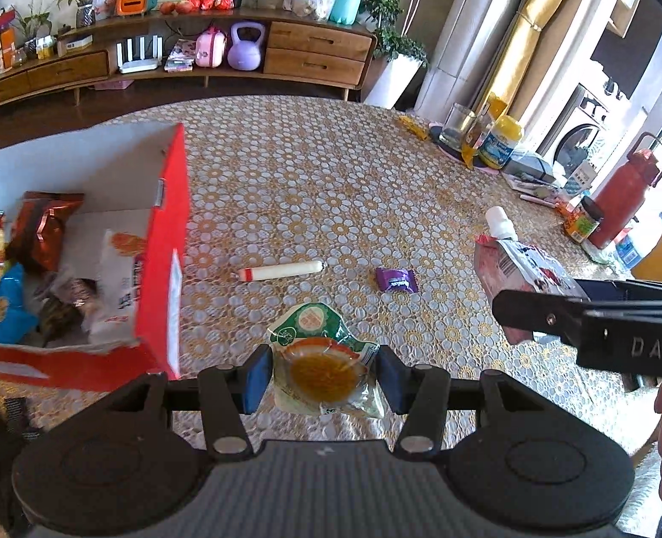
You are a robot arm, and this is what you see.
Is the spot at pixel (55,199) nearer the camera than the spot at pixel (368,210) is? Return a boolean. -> true
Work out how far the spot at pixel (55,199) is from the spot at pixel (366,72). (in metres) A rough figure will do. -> 1.58 m
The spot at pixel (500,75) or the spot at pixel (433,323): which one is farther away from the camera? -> the spot at pixel (500,75)
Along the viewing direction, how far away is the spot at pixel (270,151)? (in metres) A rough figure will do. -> 0.41 m
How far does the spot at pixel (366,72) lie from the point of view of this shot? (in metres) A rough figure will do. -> 1.40 m
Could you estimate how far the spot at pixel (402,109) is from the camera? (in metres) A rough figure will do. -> 1.76 m
